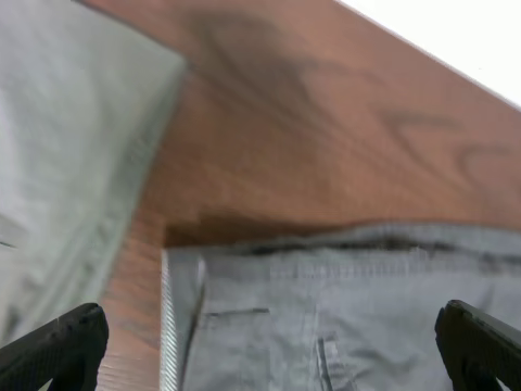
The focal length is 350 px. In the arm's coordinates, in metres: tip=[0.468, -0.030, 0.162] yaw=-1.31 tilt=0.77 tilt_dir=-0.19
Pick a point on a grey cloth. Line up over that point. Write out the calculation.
Grey cloth: at (51, 85)
Spot straight below the gripper: (179, 292)
Offset right in the image ≈ -0.088 m
Offset up in the image ≈ 0.123 m
Image right, in the arm's axes = (cos(yaw), sin(yaw)) = (cos(-1.31), sin(-1.31)) = (0.258, -0.966)
Image up, in the arm's axes = (-sin(yaw), cos(yaw)) = (0.966, 0.258)
Move = offset right × image right + offset up × image up = -0.088 × (0.258, -0.966) + 0.123 × (0.966, 0.258) = (0.096, 0.117) m
New position = tip + move = (0.468, -0.030) + (0.096, 0.117) = (0.564, 0.087) m
Distance to move = √(0.096² + 0.117²) = 0.151 m
Lined up to begin with (within 0.02 m)? 0.151 ≥ 0.02, so no
